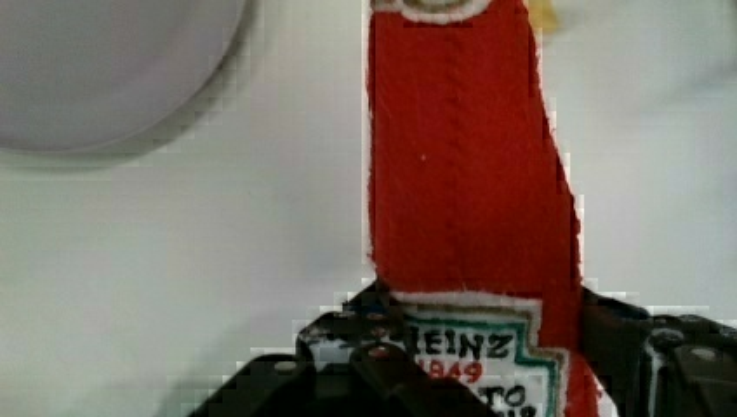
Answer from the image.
Q: Please report the distance between the lens and the spot at column 491, row 209.
A: 144mm
Q: Which is farther away in this picture, the spot at column 261, row 205 or the ketchup near column 466, row 164?
A: the spot at column 261, row 205
Q: Which is closer: the spot at column 668, row 277, the spot at column 416, row 82?
A: the spot at column 416, row 82
